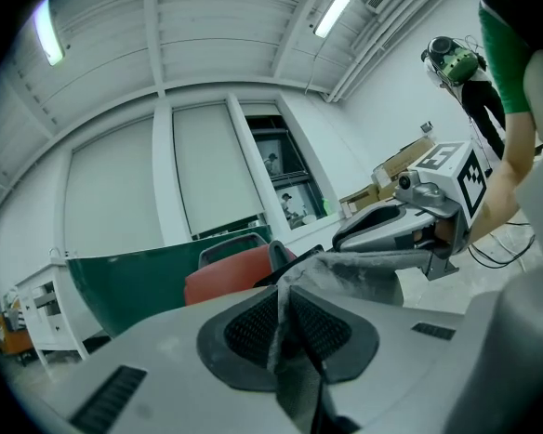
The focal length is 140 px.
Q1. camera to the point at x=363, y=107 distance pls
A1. ~1.98 m

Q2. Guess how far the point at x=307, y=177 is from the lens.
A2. ~1.92 m

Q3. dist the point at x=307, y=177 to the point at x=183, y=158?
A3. ~1.60 m

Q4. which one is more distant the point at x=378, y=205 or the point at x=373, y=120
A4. the point at x=373, y=120

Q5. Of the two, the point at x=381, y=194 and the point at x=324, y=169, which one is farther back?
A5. the point at x=324, y=169

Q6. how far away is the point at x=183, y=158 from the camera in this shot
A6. ~1.42 m

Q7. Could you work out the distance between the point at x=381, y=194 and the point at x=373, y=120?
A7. ~2.04 m

